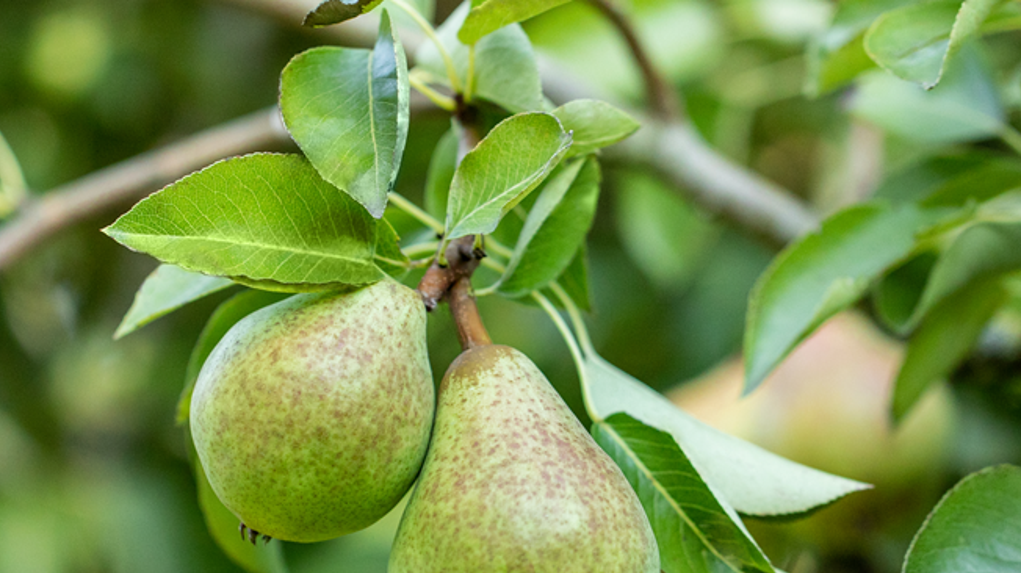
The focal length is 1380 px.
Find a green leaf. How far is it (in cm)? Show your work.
Position in the image: (716, 451)
Opposite edges: (584, 373), (824, 504)
Size in the image = sqrt((824 - 584)**2 + (504 - 373)**2) = 273 px
Physical size ~ 8.3 cm
Depth = focal length * physical size / size in the image = 1380 * 8.3 / 273 = 42.0 cm
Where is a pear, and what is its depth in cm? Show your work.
Position in the image: (317, 410)
Opposite edges: (238, 517), (407, 288)
Size in the image = sqrt((407 - 238)**2 + (517 - 288)**2) = 285 px
Physical size ~ 7.4 cm
Depth = focal length * physical size / size in the image = 1380 * 7.4 / 285 = 35.8 cm
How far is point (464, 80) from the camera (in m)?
0.452
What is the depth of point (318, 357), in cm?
35.7
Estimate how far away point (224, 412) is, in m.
0.359
